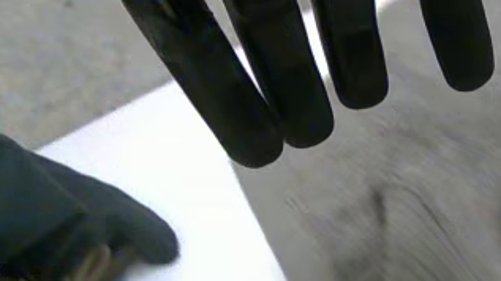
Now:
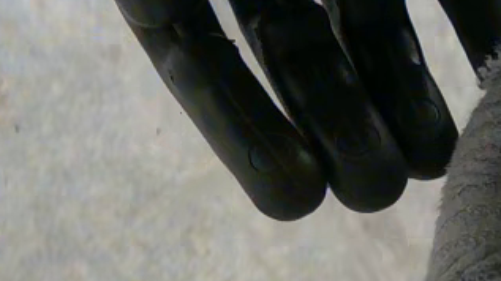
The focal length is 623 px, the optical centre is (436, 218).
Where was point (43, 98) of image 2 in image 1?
out of view
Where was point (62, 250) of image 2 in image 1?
out of view
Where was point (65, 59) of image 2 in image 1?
out of view
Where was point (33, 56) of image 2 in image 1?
out of view
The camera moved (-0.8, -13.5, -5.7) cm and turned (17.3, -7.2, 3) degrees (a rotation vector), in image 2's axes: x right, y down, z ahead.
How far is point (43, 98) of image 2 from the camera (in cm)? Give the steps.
In image 1: out of view, so can't triangulate
Depth by eye ≈ 59.5 cm
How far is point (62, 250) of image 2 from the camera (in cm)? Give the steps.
In image 1: out of view, so can't triangulate
Depth by eye ≈ 62.3 cm
